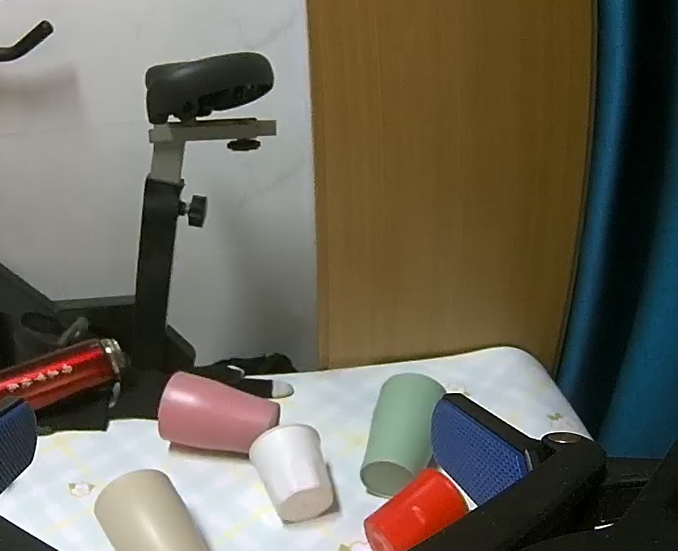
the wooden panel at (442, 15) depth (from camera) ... 21.9 inches
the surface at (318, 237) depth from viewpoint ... 25.6 inches
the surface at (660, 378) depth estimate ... 23.2 inches
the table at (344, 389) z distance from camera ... 26.1 inches
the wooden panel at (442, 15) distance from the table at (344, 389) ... 16.1 inches
